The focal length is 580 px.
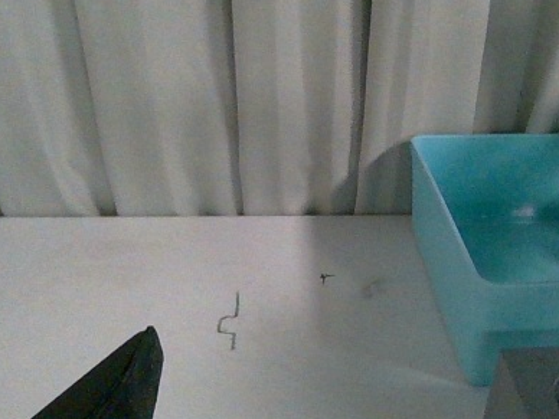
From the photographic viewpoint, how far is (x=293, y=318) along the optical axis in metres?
0.494

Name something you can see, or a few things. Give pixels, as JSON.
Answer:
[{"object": "box", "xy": [517, 307]}]

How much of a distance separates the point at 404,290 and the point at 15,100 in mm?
403

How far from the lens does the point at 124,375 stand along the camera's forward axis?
87mm

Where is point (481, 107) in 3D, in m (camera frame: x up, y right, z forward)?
(0.103, 0.205, 0.566)

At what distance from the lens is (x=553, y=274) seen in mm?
524

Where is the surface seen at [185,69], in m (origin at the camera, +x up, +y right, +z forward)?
(0.129, -0.086, 0.543)

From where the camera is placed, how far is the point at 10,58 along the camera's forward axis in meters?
0.536

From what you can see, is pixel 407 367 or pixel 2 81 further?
pixel 2 81

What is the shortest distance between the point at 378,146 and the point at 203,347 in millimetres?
259

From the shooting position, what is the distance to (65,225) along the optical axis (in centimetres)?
63.6

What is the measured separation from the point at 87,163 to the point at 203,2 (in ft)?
0.710

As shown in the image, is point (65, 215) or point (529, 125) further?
point (65, 215)

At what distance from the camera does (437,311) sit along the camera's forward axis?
0.491m

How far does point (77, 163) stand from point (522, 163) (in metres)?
0.459

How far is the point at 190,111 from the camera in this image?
0.568 m

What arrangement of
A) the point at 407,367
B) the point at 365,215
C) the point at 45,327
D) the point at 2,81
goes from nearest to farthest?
the point at 407,367 → the point at 45,327 → the point at 2,81 → the point at 365,215

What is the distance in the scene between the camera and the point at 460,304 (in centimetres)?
41.4
